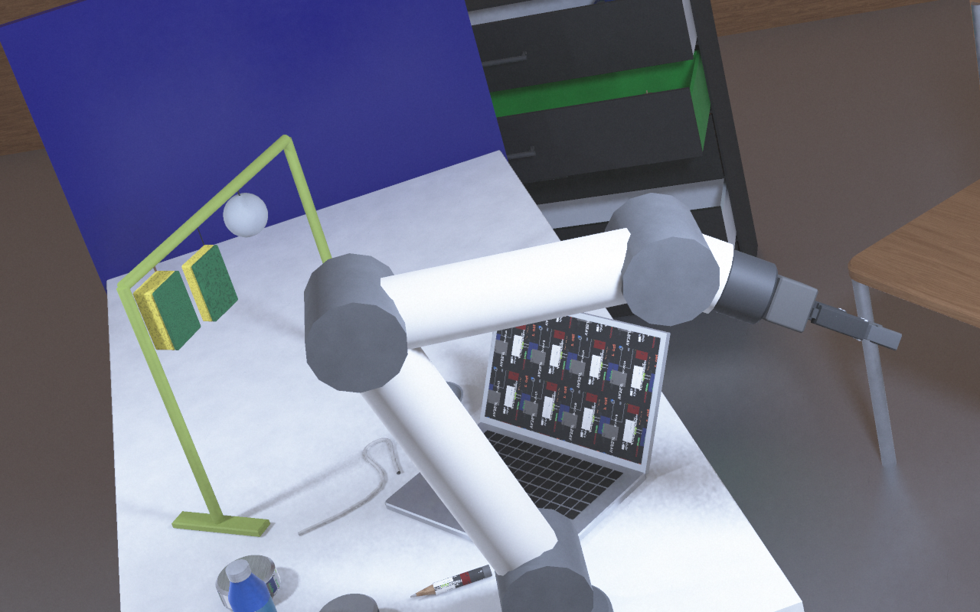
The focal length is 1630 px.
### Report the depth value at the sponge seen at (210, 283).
2.34 m

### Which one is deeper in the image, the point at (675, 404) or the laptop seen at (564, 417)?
the point at (675, 404)

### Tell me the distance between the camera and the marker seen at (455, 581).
2.14 m

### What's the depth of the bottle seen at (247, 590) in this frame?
2.06 m

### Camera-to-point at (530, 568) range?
1.88 m

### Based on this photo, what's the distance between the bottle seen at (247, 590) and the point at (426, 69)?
1.45 m

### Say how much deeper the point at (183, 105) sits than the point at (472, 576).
1.02 m

